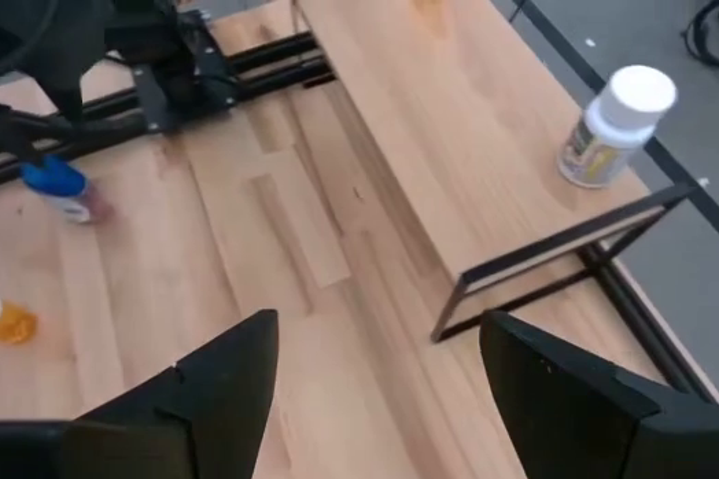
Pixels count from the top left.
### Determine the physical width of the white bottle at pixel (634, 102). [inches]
2.0 inches

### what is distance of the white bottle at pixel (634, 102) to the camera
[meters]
0.309 meters

